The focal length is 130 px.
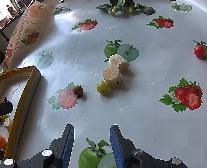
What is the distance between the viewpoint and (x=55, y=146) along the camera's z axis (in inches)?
3.21

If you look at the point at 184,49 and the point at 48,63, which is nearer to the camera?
the point at 184,49

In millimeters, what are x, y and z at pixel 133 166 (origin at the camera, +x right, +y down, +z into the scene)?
(20, 51, 68)

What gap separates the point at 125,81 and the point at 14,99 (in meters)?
0.33

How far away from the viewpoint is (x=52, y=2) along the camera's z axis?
50.64 inches

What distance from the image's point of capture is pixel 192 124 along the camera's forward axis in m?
0.17

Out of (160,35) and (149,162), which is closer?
(149,162)

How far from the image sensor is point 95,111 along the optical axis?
9.74 inches

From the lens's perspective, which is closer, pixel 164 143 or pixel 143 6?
pixel 164 143

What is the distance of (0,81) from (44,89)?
0.22 m

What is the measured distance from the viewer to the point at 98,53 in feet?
1.13

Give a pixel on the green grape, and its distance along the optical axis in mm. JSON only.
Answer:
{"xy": [102, 87], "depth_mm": 261}

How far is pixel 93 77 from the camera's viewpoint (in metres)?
0.31

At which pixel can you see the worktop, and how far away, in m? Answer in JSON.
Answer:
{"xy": [150, 118], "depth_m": 0.208}

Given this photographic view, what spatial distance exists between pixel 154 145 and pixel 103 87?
5.78 inches

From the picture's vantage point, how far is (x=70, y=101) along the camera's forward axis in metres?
0.28

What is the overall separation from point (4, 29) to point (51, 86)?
4.070 feet

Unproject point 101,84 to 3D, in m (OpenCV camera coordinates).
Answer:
(-0.004, 0.001, 0.264)

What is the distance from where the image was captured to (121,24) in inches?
15.36
